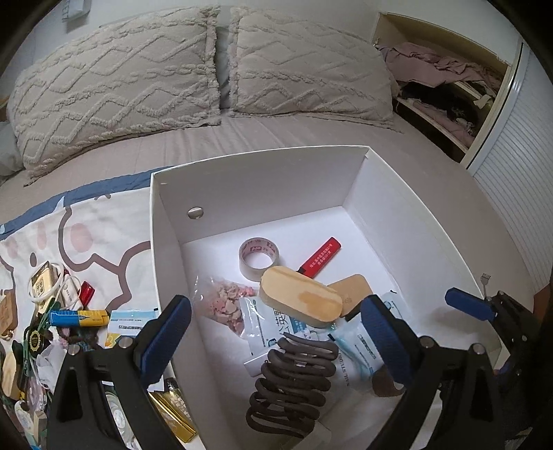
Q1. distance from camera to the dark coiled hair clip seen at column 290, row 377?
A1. Approximately 5.7in.

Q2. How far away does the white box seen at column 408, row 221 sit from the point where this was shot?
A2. Approximately 8.4in.

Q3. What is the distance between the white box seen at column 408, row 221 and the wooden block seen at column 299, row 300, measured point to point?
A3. Approximately 6.2in.

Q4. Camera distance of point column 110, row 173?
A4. Approximately 13.0in.

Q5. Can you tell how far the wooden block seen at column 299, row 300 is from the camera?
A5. Approximately 7.6in.

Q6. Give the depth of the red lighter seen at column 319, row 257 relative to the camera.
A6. Approximately 10.0in.

